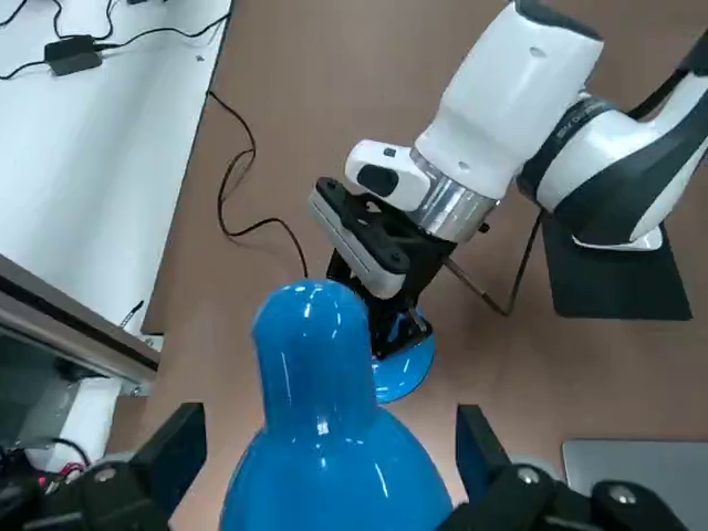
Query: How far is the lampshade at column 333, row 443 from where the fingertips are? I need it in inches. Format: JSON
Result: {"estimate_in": 0.5}
